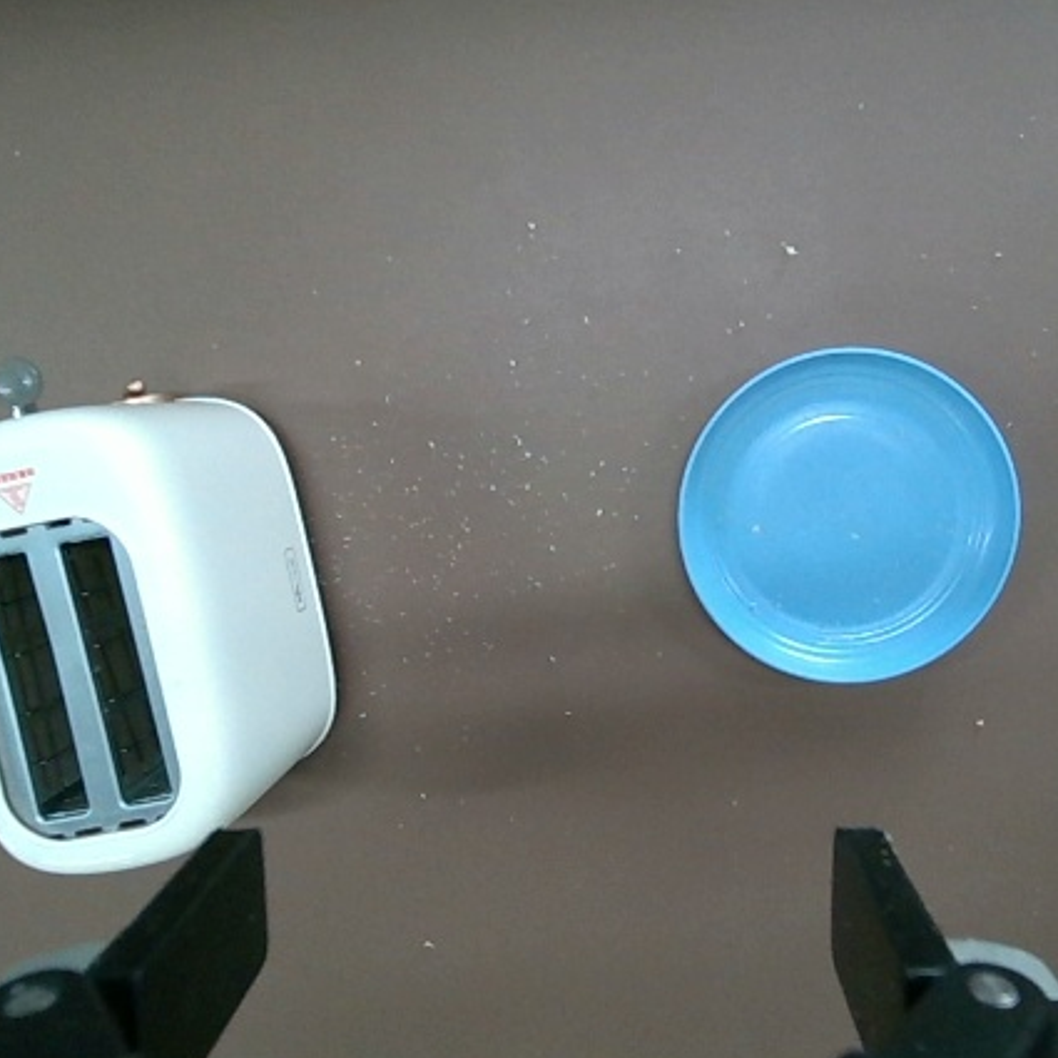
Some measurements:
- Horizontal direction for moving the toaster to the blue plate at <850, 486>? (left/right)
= right
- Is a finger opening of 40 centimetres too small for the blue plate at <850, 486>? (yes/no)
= no
